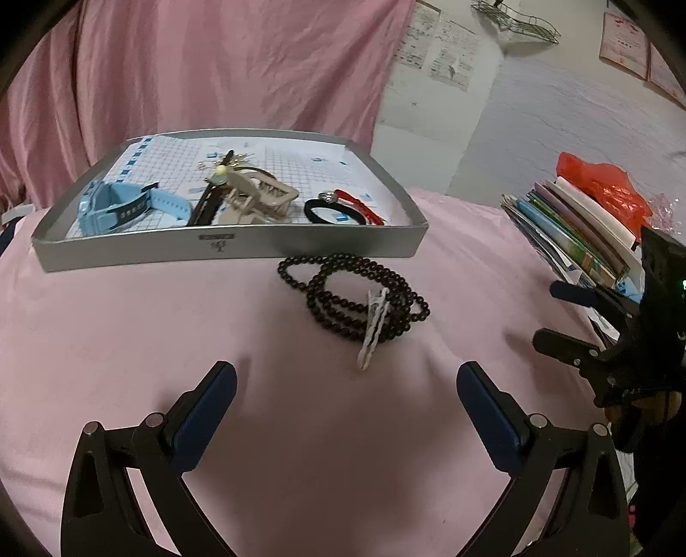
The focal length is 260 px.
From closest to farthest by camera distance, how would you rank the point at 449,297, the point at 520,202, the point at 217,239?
1. the point at 217,239
2. the point at 449,297
3. the point at 520,202

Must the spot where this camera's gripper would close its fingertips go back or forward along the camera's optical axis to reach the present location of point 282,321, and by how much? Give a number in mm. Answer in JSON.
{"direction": "forward", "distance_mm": 22}

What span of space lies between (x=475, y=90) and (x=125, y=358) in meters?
1.211

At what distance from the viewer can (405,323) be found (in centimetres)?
16.5

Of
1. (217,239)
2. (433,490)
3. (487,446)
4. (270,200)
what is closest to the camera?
(487,446)

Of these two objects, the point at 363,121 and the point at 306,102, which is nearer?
the point at 306,102

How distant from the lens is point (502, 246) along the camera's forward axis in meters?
0.304

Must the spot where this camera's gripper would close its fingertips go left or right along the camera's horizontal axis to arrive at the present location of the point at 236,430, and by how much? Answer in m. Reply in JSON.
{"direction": "left", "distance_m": 0.050}

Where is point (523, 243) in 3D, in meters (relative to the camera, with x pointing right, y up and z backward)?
(0.278, 0.071, -0.336)

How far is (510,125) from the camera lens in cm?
71.8

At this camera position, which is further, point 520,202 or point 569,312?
point 520,202

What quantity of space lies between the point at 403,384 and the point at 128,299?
0.595ft

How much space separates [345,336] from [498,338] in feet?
0.420

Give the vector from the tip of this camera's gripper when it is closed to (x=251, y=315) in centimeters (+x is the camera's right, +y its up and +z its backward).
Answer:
(-5.5, 1.9, -1.9)

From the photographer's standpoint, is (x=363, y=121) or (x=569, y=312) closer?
(x=569, y=312)

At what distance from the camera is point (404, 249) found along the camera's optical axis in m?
0.218

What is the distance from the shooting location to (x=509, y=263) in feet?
0.910

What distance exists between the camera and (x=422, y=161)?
946 millimetres

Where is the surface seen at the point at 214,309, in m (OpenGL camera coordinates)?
(-0.078, -0.013, -0.145)

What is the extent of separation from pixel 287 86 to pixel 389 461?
2.544 feet

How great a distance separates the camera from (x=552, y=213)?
14.66 inches

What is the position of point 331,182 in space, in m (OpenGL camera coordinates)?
(-0.015, 0.124, -0.291)

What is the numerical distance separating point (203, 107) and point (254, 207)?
2.078 feet

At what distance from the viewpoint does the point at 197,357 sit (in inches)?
4.78

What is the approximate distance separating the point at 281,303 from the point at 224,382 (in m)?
0.075

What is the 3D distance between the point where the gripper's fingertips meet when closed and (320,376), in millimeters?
18

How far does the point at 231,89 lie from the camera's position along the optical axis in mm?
500
